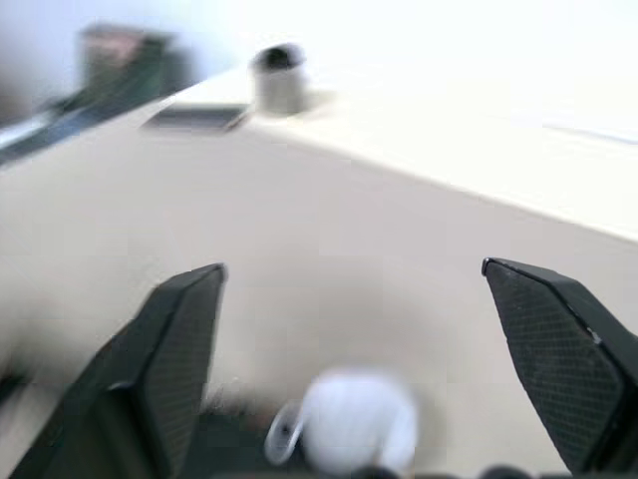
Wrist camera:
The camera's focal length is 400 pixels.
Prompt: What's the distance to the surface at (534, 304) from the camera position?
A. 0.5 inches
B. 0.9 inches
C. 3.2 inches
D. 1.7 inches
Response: C

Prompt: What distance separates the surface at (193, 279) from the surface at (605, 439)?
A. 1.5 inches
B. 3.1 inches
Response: B

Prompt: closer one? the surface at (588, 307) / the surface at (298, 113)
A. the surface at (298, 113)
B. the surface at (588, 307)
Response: B

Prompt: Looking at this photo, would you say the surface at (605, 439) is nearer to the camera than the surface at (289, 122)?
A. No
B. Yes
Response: B

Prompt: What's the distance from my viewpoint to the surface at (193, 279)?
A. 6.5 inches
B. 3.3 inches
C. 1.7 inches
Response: B

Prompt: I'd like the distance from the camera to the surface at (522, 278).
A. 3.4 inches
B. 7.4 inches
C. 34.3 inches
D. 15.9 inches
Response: A

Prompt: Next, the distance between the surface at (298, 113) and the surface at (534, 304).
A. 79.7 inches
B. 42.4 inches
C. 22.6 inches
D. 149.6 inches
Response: C

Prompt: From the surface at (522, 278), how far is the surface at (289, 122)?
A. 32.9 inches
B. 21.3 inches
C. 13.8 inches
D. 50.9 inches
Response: B

